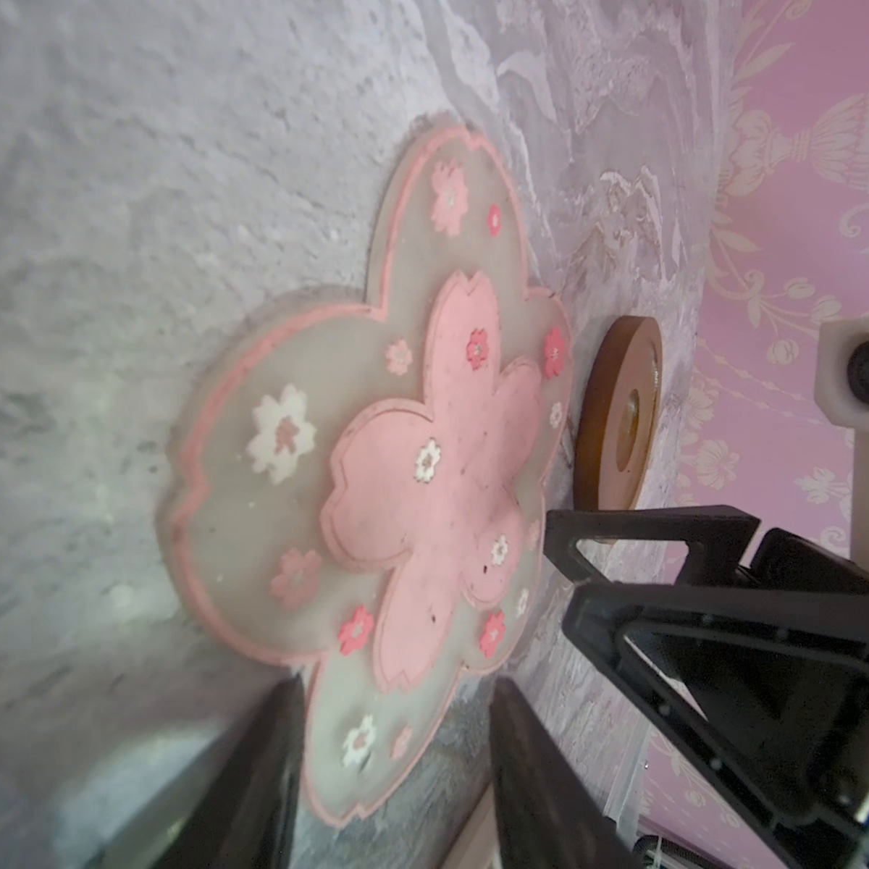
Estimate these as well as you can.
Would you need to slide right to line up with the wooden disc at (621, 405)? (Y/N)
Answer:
Y
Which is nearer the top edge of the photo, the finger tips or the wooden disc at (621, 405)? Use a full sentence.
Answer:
The wooden disc at (621, 405) is nearer the top of the photo than the finger tips.
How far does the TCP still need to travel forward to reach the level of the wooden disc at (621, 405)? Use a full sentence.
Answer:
The gripper's remaining advance to be level with the wooden disc at (621, 405) is 147mm.
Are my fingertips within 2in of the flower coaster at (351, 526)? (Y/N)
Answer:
Y
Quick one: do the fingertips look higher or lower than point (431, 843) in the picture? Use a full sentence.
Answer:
In the picture, the fingertips appear higher than point (431, 843).
